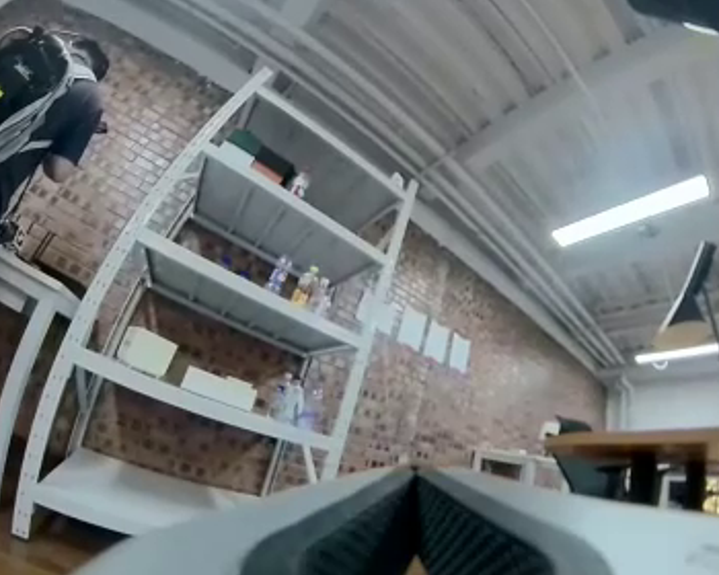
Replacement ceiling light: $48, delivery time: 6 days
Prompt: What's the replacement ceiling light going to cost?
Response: $48

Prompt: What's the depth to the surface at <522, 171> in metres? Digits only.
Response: 2.34

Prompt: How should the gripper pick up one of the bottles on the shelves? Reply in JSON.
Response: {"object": "bottle", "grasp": "around the body, from the front", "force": "gentle, to avoid crushing it", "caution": "don't knock over neighbouring bottles"}

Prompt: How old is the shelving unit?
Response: Can't tell from the photo.

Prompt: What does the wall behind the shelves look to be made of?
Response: Brick

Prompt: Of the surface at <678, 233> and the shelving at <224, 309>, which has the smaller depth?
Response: shelving at <224, 309>

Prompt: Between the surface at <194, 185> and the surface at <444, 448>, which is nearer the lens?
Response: surface at <194, 185>

